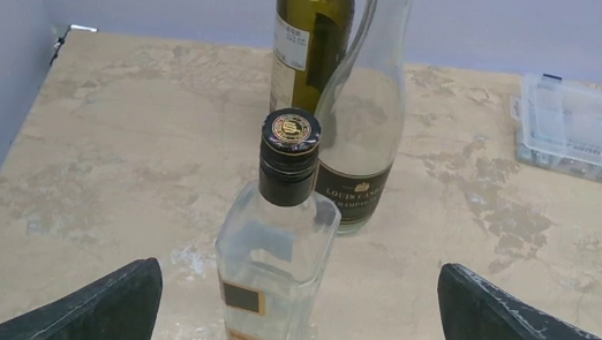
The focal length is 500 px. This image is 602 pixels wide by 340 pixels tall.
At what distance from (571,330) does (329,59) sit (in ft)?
1.379

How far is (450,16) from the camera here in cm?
68.2

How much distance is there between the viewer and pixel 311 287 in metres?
0.316

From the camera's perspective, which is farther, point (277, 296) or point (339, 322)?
point (339, 322)

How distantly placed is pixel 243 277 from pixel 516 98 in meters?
0.552

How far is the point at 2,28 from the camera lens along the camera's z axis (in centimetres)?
59.9

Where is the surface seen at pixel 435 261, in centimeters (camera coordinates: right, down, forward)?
(14.4, 9.7, 52.2)

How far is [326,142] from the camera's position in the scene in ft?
1.436

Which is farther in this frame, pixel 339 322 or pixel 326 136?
pixel 339 322

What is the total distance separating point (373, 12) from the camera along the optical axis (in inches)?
14.00

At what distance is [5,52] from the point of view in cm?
60.4

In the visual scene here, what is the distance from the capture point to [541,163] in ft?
2.032

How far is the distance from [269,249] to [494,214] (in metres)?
0.370

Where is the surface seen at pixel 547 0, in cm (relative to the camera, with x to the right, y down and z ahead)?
(33.0, -22.7, 65.6)

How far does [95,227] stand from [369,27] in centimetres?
34.0

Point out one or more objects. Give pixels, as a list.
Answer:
- small clear square bottle (272, 257)

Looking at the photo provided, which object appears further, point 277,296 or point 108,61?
point 108,61

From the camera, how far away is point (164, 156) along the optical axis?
0.579m
